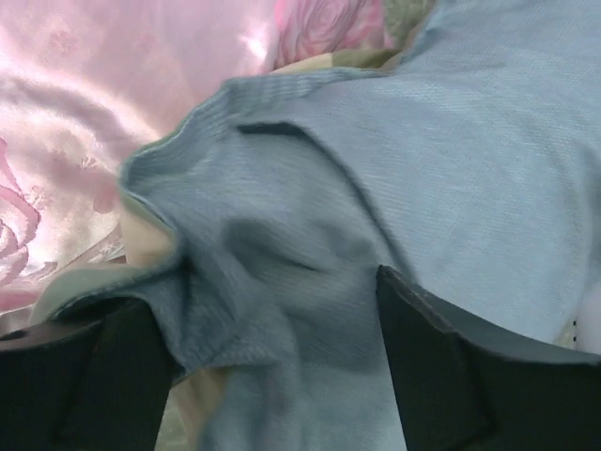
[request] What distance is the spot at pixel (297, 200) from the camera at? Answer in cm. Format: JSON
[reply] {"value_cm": 15.2}
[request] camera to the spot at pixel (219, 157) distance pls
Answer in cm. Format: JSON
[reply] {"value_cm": 15.6}
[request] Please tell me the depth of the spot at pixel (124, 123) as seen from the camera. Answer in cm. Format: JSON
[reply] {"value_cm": 20.1}
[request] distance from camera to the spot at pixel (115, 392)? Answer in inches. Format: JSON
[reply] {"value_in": 3.5}
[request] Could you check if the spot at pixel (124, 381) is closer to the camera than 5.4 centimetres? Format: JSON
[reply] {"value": false}
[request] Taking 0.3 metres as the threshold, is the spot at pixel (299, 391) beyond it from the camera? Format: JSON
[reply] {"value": false}
